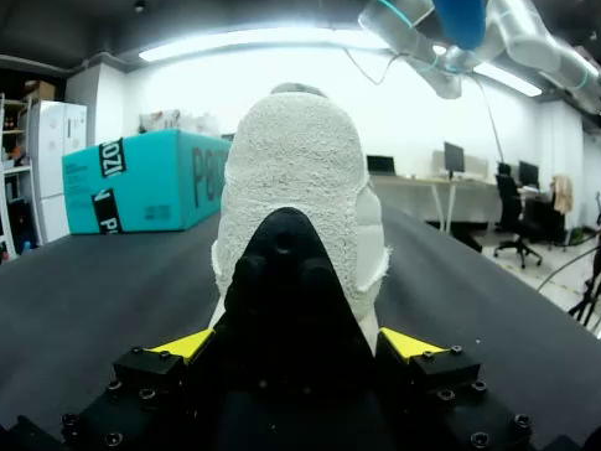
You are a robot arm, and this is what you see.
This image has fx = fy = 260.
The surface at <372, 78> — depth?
2.920 metres, roughly.
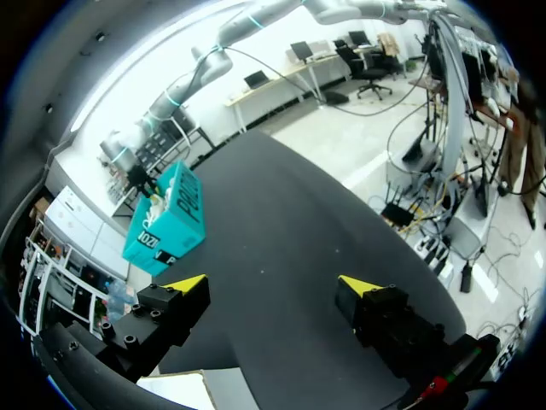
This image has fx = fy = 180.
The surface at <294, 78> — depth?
2.797 metres, roughly.
